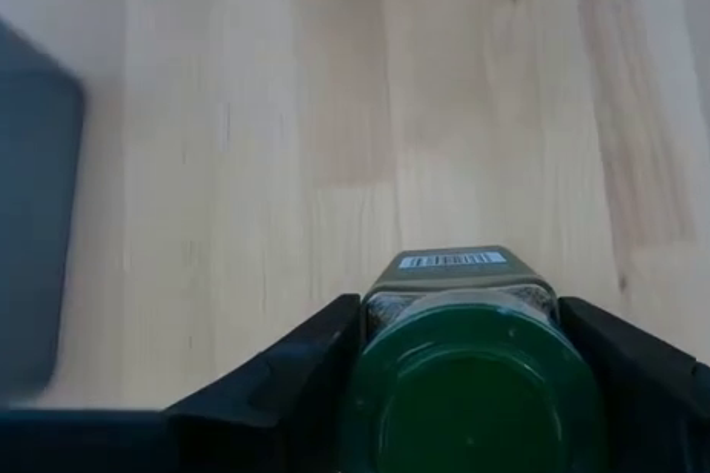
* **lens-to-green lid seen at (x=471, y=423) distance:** 7.5 cm
